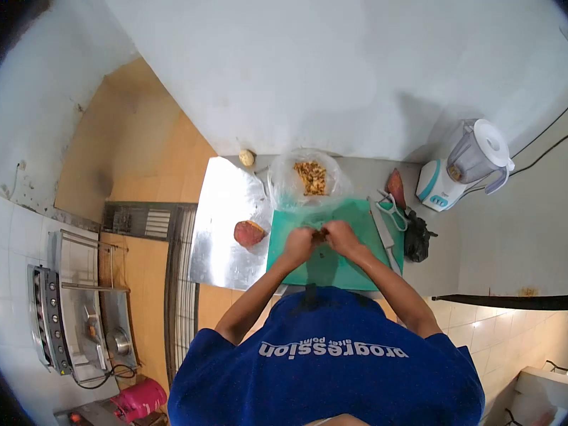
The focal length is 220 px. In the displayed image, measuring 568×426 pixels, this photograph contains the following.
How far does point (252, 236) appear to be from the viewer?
678 mm

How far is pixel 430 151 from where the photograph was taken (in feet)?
2.12

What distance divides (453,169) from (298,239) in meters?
0.54

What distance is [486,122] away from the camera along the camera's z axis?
0.34m

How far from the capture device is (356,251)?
52.9 centimetres

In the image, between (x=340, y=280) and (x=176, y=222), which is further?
(x=176, y=222)

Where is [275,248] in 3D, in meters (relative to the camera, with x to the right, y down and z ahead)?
(-0.029, 0.114, 0.693)

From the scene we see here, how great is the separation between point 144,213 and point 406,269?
226.7 centimetres

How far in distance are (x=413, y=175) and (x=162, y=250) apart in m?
1.84

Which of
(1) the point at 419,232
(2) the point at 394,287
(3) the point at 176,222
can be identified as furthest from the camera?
(3) the point at 176,222

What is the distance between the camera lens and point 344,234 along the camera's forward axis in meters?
0.55

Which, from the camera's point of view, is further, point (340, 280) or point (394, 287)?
point (340, 280)

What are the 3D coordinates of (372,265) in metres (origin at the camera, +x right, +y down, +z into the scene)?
(0.215, 0.129, 0.493)

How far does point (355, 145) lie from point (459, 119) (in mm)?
373

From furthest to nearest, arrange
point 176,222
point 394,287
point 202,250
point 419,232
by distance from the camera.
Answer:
point 176,222 → point 202,250 → point 419,232 → point 394,287

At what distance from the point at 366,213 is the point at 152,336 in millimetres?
1947

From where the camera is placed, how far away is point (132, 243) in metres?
1.78

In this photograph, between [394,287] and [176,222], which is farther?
[176,222]

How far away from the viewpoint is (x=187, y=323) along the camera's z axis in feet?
4.74

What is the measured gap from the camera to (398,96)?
0.46m

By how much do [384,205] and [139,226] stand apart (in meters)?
2.22

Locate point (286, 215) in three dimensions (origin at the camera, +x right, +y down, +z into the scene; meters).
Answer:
(0.007, 0.010, 0.720)

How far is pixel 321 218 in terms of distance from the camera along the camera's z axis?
0.70 m
